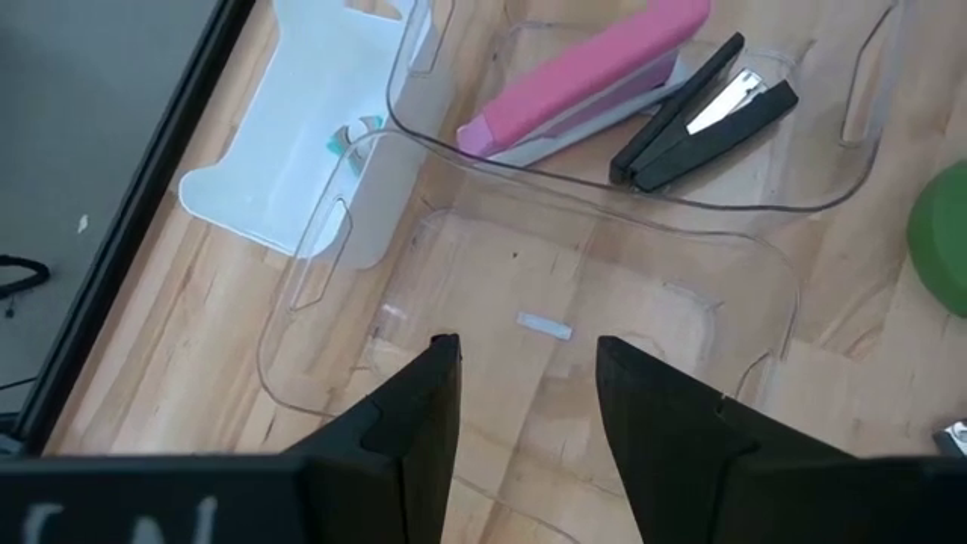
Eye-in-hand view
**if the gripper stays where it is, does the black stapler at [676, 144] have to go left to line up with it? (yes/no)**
yes

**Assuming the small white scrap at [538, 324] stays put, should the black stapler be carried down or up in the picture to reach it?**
down

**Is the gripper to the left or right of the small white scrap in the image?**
left

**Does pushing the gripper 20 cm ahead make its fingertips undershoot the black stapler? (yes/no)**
yes

